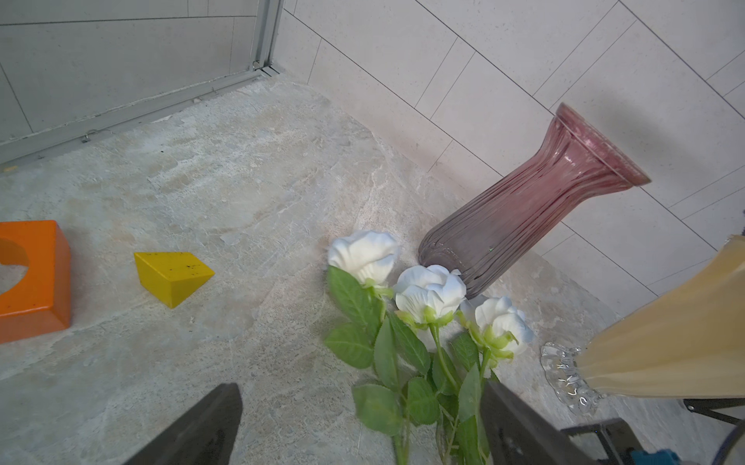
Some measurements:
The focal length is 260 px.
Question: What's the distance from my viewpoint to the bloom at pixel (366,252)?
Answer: It's 0.237 metres away.

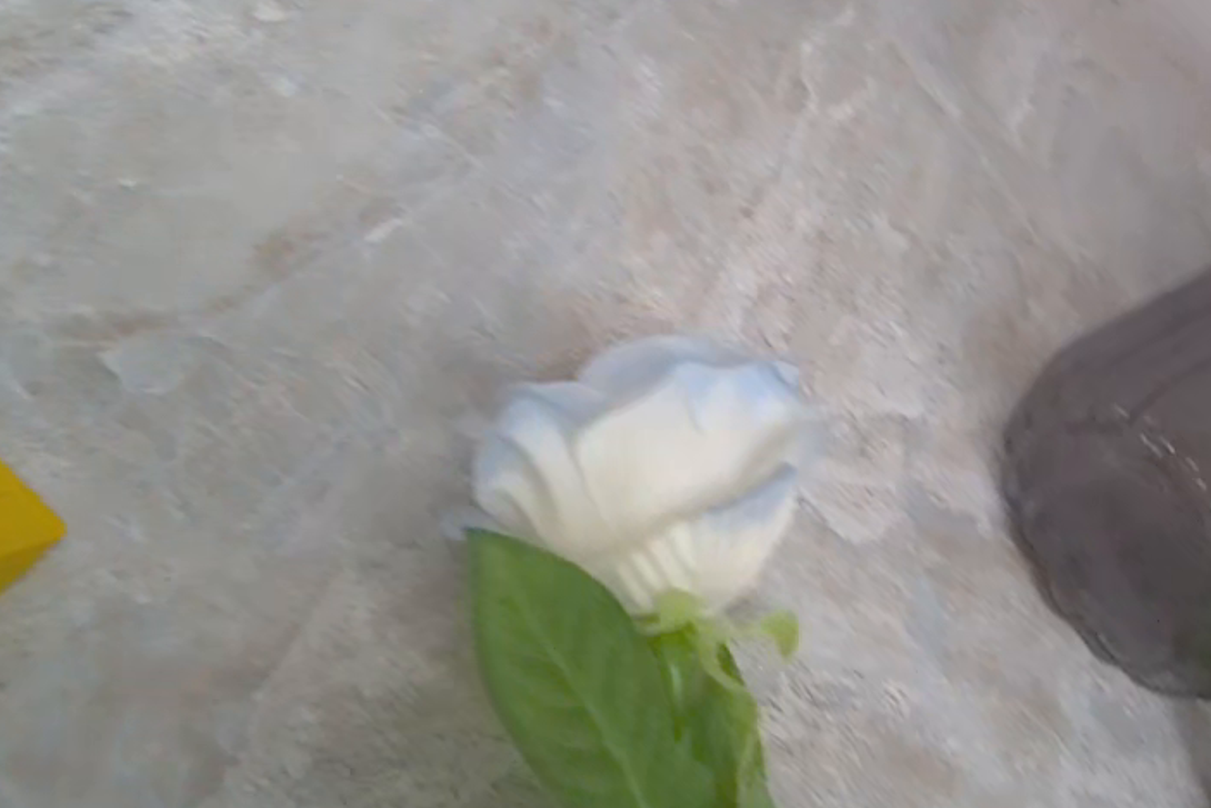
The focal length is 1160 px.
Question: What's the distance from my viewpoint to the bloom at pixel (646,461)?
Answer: It's 0.219 metres away.

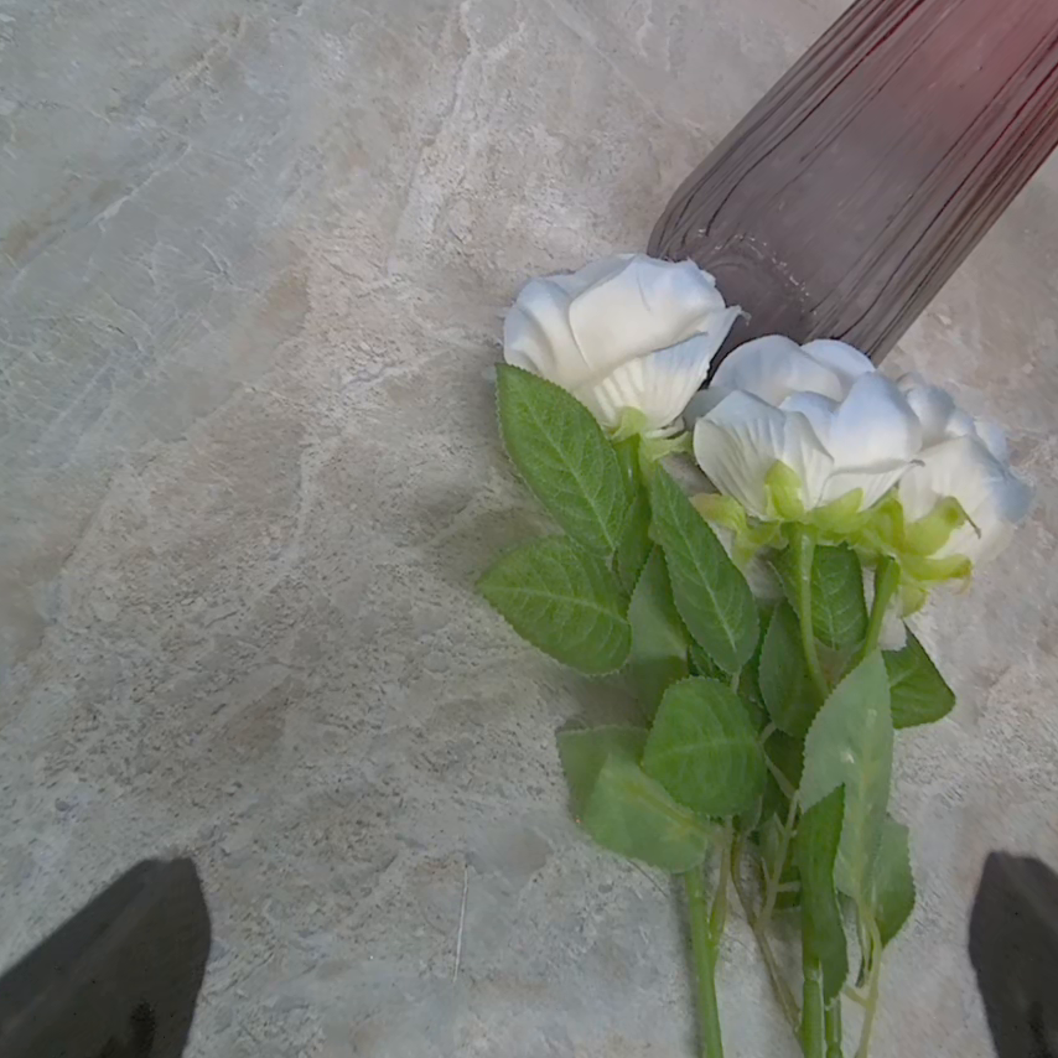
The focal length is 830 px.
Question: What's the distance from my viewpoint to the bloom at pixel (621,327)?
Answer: It's 0.249 metres away.

